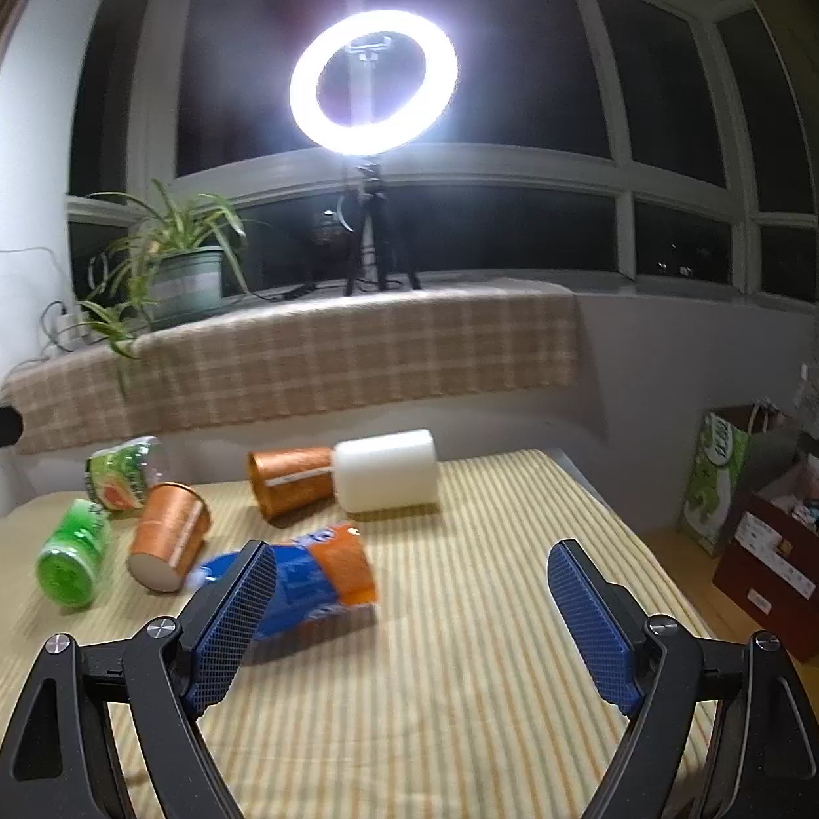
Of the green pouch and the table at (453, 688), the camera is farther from the green pouch.
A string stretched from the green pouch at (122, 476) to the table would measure 39 centimetres.
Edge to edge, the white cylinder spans 10 centimetres.
